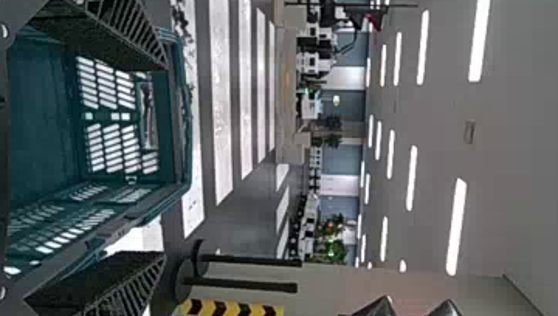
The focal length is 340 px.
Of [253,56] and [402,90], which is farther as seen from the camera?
[402,90]

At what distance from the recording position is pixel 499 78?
313.4 cm

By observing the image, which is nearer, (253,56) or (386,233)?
(253,56)

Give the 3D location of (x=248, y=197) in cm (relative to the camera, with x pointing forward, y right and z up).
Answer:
(461.2, -40.7, -54.1)

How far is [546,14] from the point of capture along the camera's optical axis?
249.2cm

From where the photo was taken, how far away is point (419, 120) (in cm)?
595.2

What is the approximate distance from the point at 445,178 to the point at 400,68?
4.020m

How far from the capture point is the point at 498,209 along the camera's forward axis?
306.8 centimetres

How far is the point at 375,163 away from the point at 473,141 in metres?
7.077

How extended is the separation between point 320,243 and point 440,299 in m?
7.666

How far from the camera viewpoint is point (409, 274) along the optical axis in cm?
296.2

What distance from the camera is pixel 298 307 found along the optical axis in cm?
252.4

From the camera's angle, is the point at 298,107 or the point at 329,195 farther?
the point at 329,195

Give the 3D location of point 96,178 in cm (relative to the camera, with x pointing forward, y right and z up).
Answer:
(46.4, -24.8, -2.9)

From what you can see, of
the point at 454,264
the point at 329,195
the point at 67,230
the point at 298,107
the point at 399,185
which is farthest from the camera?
the point at 329,195

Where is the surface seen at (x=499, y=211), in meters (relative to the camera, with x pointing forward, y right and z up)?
(3.025, 2.050, -0.497)

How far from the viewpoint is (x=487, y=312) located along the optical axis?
2.410 meters

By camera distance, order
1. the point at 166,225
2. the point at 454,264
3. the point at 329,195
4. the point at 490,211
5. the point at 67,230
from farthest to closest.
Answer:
1. the point at 329,195
2. the point at 454,264
3. the point at 490,211
4. the point at 166,225
5. the point at 67,230

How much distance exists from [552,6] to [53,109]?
3.251m

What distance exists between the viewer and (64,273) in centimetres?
26.8

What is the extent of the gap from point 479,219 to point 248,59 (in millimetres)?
3257

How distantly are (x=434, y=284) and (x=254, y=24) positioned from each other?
377.2 cm

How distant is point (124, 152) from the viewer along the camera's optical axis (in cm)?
45.9
